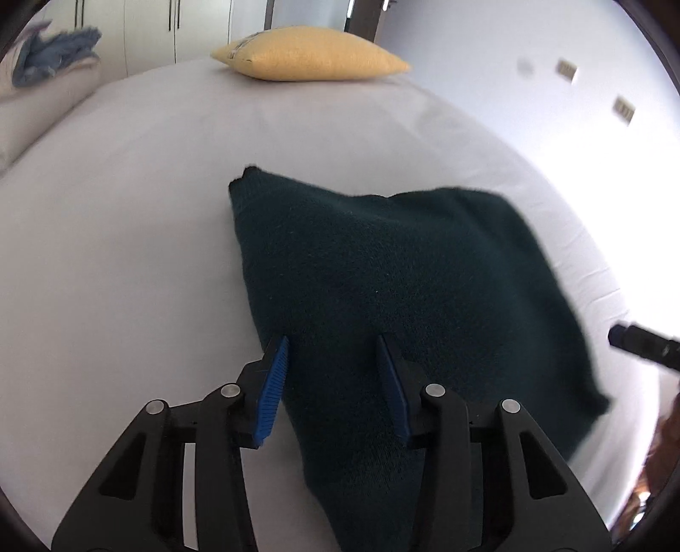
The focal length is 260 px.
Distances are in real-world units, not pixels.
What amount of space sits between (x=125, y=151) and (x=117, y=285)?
28.4 centimetres

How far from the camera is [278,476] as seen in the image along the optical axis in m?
0.132

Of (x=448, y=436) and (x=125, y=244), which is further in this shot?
(x=125, y=244)

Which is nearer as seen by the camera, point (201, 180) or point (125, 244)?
point (125, 244)

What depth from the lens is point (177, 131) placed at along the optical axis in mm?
333

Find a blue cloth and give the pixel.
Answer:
(55, 55)

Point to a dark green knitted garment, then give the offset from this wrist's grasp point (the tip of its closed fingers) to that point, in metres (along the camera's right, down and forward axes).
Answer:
[404,276], offset (0.045, -0.037, 0.026)

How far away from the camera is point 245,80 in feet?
1.640

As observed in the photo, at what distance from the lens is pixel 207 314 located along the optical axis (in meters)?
0.190

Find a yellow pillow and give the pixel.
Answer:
(310, 55)

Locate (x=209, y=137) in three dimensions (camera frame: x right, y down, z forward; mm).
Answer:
(-180, -211, 323)

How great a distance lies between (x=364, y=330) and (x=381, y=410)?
43mm

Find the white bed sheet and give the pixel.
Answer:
(140, 237)

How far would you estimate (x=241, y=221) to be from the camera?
18.9 cm

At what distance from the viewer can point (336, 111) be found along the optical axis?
0.408 m

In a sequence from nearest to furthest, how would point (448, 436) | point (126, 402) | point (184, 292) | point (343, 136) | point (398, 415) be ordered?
point (448, 436) < point (398, 415) < point (126, 402) < point (184, 292) < point (343, 136)

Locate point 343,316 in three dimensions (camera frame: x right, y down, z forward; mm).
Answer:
(7, 20, 140)

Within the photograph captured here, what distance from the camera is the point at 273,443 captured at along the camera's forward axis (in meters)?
0.144

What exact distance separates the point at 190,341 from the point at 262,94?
0.509 m

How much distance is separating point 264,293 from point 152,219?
184mm

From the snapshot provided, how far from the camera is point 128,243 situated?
211mm
